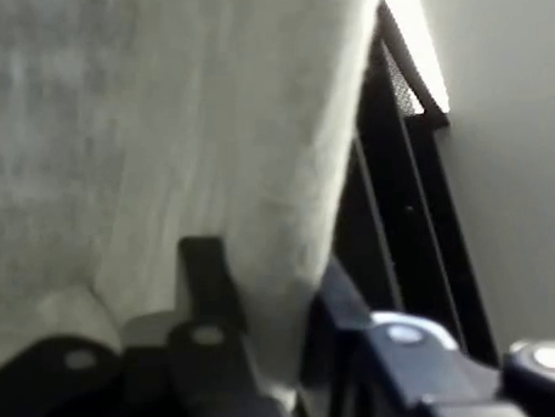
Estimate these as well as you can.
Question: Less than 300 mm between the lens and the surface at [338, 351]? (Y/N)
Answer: Y.

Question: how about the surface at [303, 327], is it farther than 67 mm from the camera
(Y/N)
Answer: Y.

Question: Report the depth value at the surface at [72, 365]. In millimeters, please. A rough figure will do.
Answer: 114

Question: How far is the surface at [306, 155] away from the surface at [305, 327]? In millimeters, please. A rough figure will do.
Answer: 30

